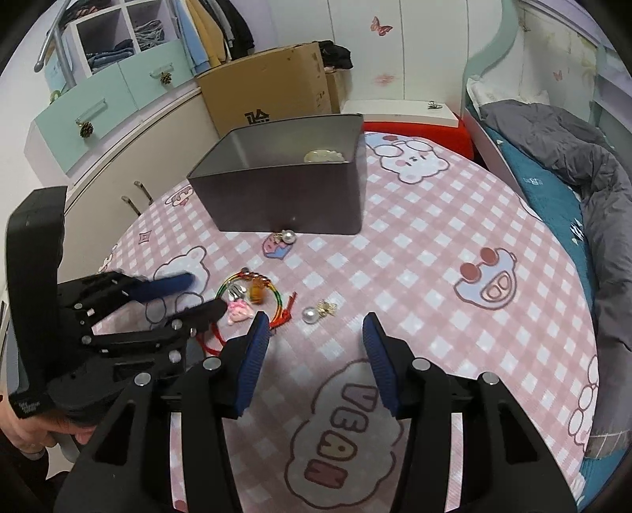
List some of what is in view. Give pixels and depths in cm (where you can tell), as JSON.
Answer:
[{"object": "pink-and-blue charm", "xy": [277, 247], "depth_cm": 20.5}, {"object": "pink charm", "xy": [239, 312], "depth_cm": 16.9}, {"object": "grey tin", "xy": [284, 197], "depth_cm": 18.0}, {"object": "worktop", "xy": [435, 276], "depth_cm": 16.0}, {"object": "bracelet", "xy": [253, 294]}, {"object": "pearl", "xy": [310, 315], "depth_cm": 15.9}]

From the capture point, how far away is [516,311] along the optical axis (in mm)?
128

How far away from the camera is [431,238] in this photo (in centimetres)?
18.0

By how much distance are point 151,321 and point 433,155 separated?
340 millimetres

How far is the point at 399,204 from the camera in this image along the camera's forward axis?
0.684ft

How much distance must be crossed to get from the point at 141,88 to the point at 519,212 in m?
1.111

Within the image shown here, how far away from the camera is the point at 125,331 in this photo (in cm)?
17.6

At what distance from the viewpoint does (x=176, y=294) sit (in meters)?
0.194

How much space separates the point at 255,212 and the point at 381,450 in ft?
0.647

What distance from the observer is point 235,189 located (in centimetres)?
18.2

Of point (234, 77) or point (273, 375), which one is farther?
point (234, 77)

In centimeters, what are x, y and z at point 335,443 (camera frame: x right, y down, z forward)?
(1.2, 10.5, 10.8)

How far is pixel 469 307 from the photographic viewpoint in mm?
140

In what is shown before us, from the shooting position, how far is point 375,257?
18.0 centimetres

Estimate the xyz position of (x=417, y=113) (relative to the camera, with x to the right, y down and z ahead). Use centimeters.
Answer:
(54.1, -75.5, 104.6)

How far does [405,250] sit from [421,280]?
0.093ft

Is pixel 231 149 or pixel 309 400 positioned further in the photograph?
pixel 231 149

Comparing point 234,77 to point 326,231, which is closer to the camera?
point 326,231
